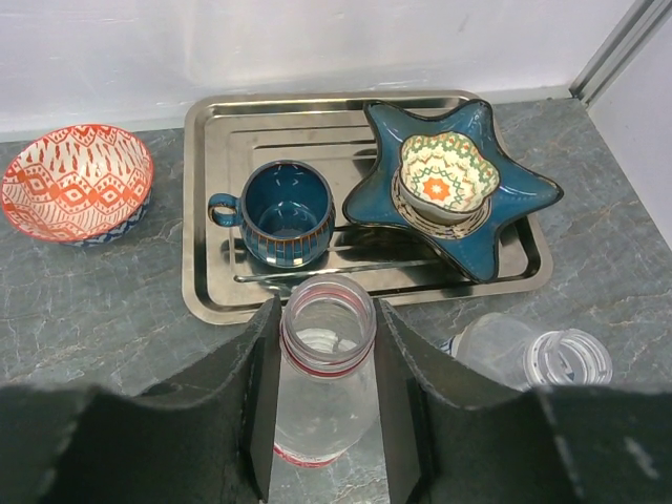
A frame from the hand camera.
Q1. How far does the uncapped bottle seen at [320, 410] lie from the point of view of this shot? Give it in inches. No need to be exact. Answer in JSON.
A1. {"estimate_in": 7}

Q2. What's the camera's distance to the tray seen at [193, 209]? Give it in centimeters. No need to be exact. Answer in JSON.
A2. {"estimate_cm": 39}

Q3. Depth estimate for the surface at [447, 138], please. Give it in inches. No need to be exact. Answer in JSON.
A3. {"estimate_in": 16}

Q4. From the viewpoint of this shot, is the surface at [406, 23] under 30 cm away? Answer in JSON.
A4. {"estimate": false}

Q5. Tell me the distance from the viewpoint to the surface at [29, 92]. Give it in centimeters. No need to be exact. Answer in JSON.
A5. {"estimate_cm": 40}

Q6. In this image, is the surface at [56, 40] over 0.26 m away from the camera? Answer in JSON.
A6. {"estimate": true}

